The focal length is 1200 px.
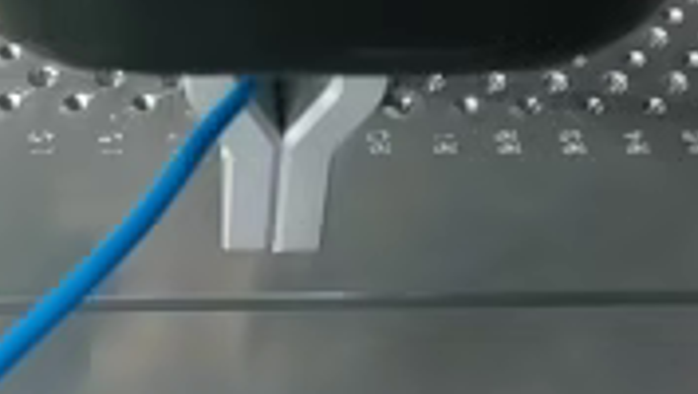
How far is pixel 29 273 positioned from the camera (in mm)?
307

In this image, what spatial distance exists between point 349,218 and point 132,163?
63 mm

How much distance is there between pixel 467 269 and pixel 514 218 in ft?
0.082

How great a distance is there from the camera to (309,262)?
0.328 meters

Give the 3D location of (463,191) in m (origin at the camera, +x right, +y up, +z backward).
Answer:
(0.033, 0.002, -0.356)

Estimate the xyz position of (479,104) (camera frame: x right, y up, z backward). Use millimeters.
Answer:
(40, 29, -378)

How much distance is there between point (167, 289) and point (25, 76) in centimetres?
8.4

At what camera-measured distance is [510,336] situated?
328 millimetres

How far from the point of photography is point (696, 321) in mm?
345

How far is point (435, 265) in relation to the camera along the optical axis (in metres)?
0.337

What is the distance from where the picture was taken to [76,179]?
1.079ft

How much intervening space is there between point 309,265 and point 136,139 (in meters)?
0.063

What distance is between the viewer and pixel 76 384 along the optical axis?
0.956 feet

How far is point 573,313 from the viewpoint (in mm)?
337

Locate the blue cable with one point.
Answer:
(21, 340)
